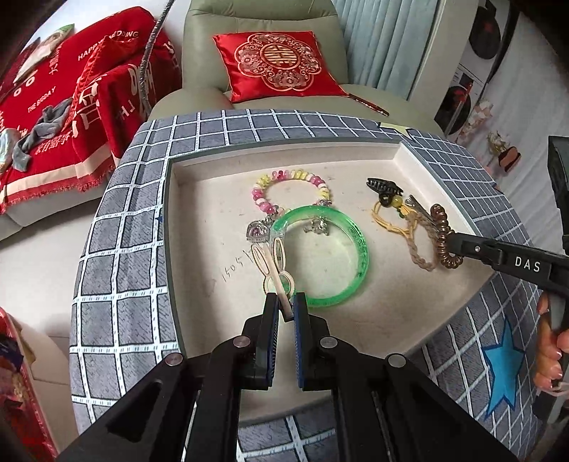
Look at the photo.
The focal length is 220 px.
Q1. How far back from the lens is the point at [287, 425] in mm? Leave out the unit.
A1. 104

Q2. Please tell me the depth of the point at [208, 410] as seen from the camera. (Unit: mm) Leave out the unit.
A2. 44

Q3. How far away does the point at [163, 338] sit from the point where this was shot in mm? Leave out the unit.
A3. 126

